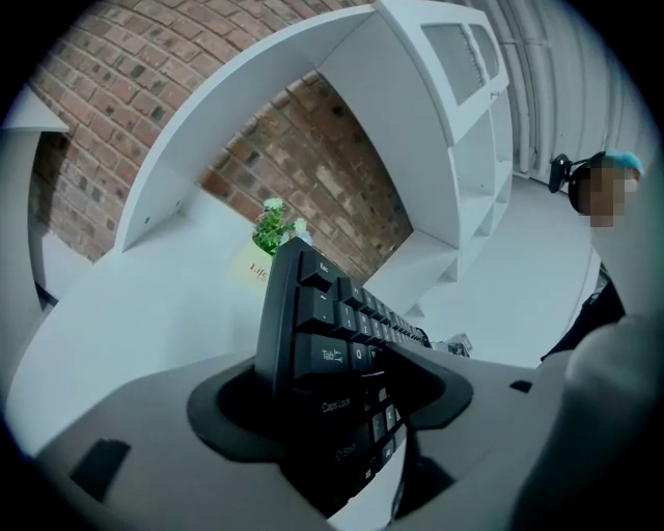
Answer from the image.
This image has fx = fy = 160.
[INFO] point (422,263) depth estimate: 0.574 meters.
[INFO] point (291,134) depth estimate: 0.360 meters.
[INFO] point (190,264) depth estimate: 0.213 meters.
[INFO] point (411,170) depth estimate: 0.390 meters.
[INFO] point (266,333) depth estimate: 0.075 meters.
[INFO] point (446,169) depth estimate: 0.288 meters.
